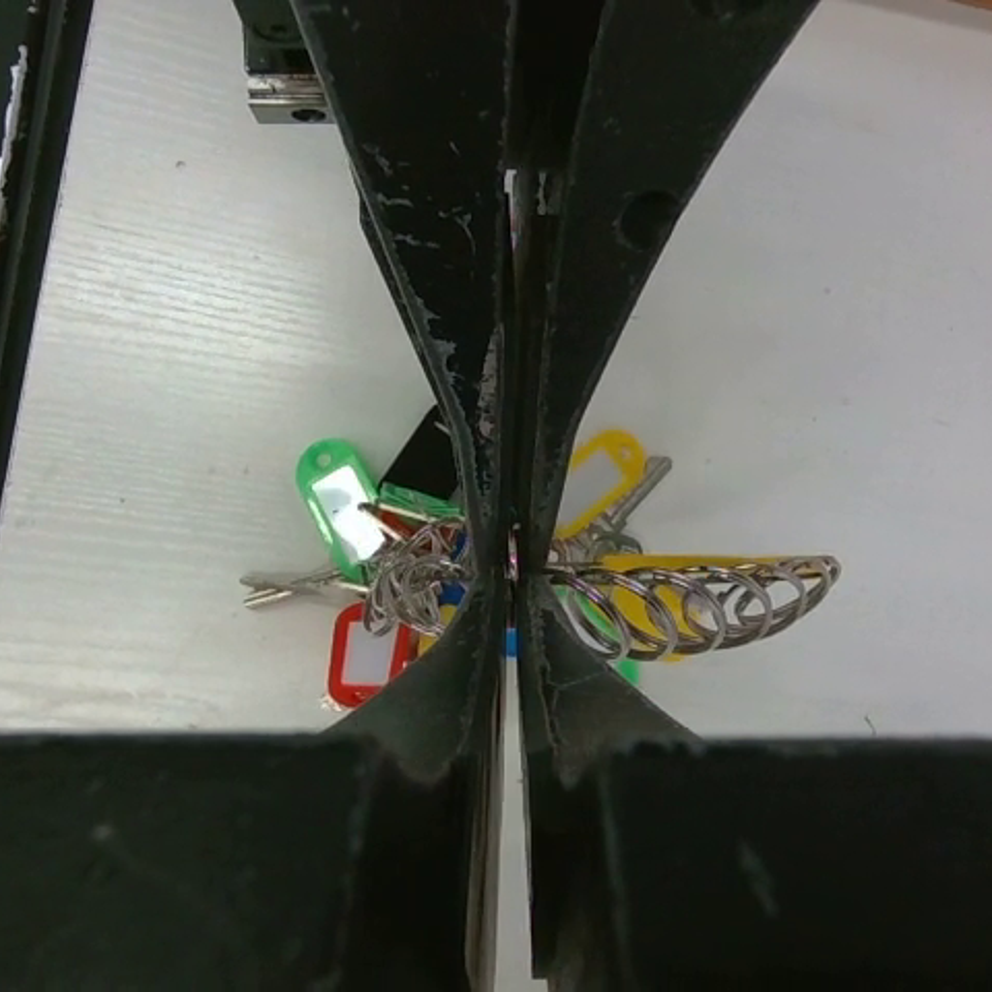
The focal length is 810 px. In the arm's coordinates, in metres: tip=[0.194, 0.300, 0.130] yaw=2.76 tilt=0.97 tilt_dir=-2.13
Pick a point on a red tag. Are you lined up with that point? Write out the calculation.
Red tag: at (364, 660)
Going straight down, the gripper lands at: (424, 570)
Gap right in the image ≈ -0.019 m
Gap up in the image ≈ -0.029 m
Image right, in the arm's axes = (cos(yaw), sin(yaw)) = (cos(2.76), sin(2.76)) = (-0.928, 0.372)
Image up, in the arm's axes = (-sin(yaw), cos(yaw)) = (-0.372, -0.928)
Move = gap right × image right + gap up × image up = -0.019 × (-0.928, 0.372) + (-0.029) × (-0.372, -0.928) = (0.028, 0.020) m
New position = tip + move = (0.194, 0.300) + (0.028, 0.020) = (0.222, 0.320) m
Distance to move = √(0.028² + 0.020²) = 0.034 m
Lined up (within 0.02 m)? 0.034 ≥ 0.02, so no
